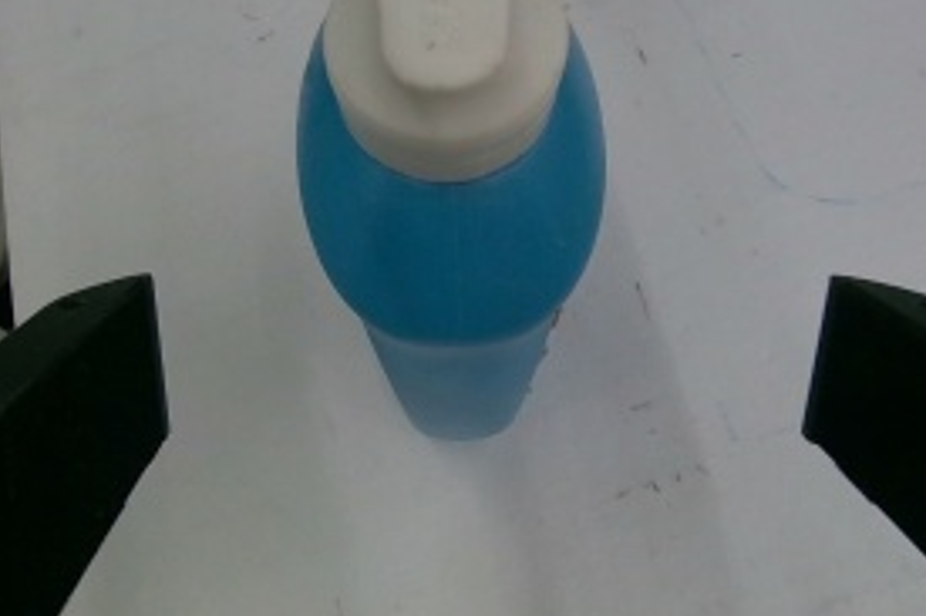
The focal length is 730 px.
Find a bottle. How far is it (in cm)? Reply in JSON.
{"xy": [449, 109], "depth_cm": 8.7}
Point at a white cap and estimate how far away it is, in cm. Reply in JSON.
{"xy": [446, 28], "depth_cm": 8.5}
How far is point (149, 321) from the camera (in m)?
0.094
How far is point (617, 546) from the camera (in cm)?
24.9
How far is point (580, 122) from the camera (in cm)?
11.1
